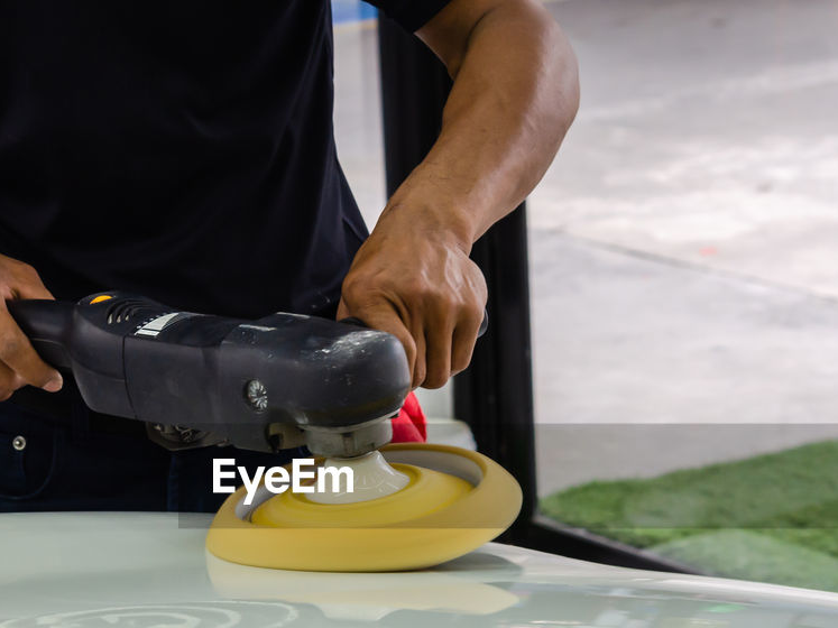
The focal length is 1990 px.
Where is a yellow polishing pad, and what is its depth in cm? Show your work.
Location: (381, 523)
Opposite edges: (205, 546), (522, 495)
Size in the image = sqrt((522 - 205)^2 + (546 - 495)^2) = 321 px
Physical size: about 18.4 cm
Depth = focal length * physical size / size in the image = 1990 * 18.4 / 321 = 114.1 cm
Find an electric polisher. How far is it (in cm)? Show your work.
Location: (282, 414)
Opposite edges: (10, 302), (497, 535)
Size in the image = sqrt((497 - 10)^2 + (535 - 302)^2) = 540 px
Physical size: about 30.5 cm
Depth = focal length * physical size / size in the image = 1990 * 30.5 / 540 = 112.4 cm
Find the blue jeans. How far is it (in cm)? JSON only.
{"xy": [76, 463], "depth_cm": 141.6}
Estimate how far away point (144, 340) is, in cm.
112.7
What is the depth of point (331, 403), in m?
1.054
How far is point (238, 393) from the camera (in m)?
1.087
